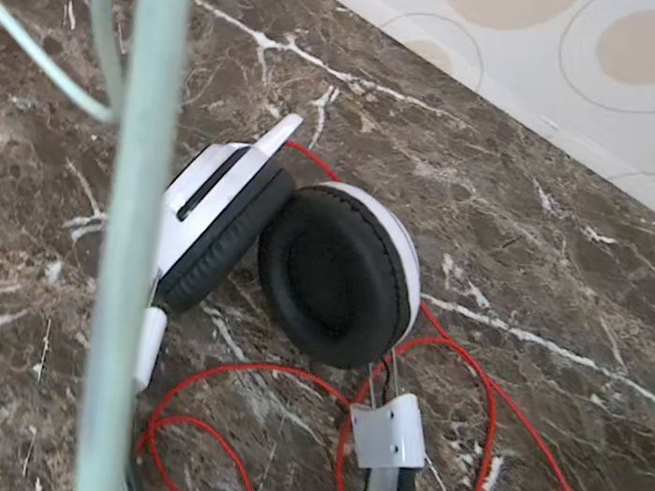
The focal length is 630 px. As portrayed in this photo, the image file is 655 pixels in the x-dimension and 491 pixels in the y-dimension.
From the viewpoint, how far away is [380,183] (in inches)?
20.47

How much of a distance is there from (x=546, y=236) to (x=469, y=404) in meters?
0.167

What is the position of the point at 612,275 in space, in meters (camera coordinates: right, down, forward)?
(0.201, 0.019, 0.592)

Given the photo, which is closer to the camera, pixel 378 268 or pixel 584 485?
pixel 378 268

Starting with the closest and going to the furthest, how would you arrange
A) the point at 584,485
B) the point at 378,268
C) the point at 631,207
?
the point at 378,268 < the point at 584,485 < the point at 631,207

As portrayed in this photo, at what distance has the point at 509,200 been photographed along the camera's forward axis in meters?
0.578

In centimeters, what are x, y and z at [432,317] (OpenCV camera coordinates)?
(6.3, 4.5, 48.6)

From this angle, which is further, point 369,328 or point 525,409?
point 525,409

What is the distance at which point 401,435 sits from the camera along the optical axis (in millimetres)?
365

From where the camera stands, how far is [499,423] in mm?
476

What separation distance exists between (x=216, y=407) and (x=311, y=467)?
63 millimetres

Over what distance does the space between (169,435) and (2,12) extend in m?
0.296

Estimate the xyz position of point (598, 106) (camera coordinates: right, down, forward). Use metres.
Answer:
(0.201, -0.107, 0.611)

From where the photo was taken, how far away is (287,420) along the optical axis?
15.63 inches

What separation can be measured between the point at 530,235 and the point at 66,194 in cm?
36.2

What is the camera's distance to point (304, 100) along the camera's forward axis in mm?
520

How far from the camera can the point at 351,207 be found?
360 millimetres

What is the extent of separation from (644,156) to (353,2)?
0.258 metres

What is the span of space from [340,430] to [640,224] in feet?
1.137

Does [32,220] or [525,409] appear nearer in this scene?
[32,220]

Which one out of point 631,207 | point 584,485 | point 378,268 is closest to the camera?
point 378,268

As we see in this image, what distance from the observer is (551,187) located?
1.993 feet

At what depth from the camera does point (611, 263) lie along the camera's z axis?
0.598 metres
